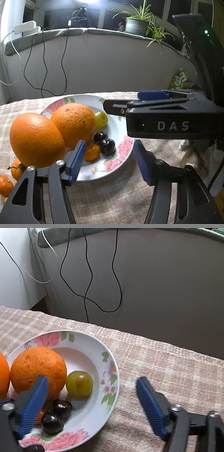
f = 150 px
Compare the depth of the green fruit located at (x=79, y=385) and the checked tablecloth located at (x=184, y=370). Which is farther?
checked tablecloth

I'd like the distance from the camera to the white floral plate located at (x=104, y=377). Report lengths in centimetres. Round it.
17

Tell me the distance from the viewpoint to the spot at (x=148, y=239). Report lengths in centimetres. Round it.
34

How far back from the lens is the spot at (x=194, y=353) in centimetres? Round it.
22

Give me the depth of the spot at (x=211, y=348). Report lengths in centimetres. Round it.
52

